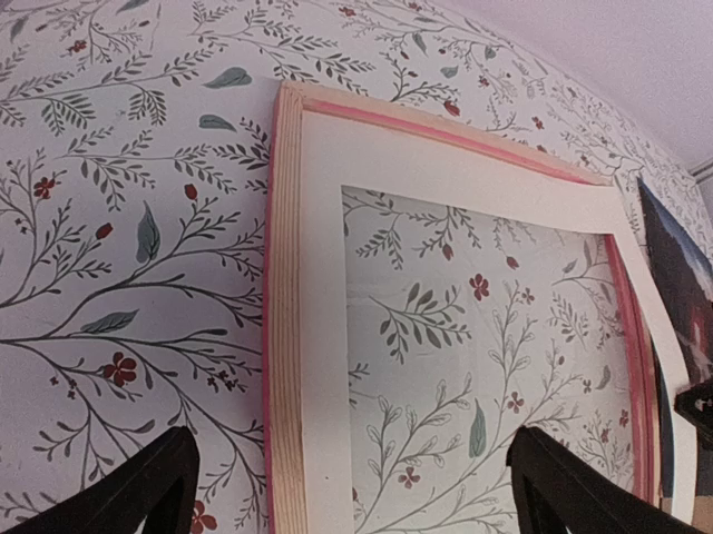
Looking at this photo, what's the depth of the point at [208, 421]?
Somewhere near 153mm.

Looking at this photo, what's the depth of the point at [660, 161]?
Somewhere near 484mm.

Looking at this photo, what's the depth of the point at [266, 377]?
Somewhere near 158mm.

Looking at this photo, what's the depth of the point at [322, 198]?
Somewhere near 200mm.

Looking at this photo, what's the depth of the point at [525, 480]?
Somewhere near 83mm.

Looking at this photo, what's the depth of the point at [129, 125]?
Somewhere near 183mm.

